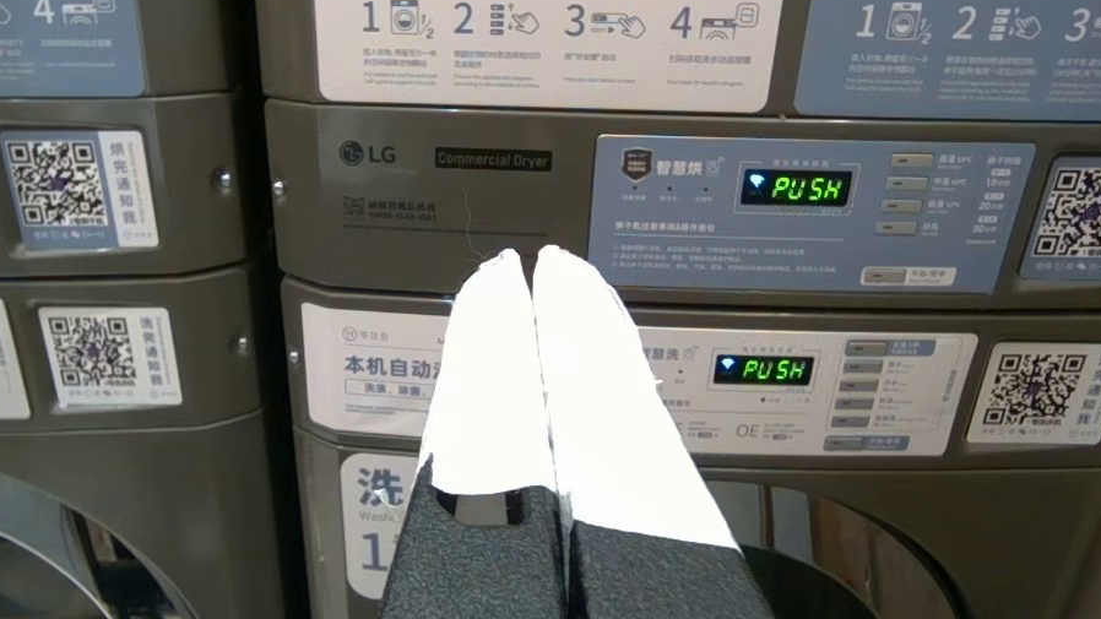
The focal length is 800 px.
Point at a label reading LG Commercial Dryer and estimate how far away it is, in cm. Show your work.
Pixel: (457, 25)
Opposite edges: (315, 23), (776, 31)
Apparent size = √((776 - 315)² + (31 - 23)²) = 461 px
True size ≈ 28.4 cm
Distance from the camera = focal length · true size / apparent size = 800 · 28.4 / 461 = 49.3 cm
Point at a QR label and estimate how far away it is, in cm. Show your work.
Pixel: (109, 343)
Opposite edges: (50, 358), (174, 355)
Apparent size = √((174 - 50)² + (358 - 355)²) = 124 px
True size ≈ 9.6 cm
Distance from the camera = focal length · true size / apparent size = 800 · 9.6 / 124 = 61.9 cm
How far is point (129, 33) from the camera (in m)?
0.528
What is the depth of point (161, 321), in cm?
61.4
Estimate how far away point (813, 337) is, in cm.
56.0
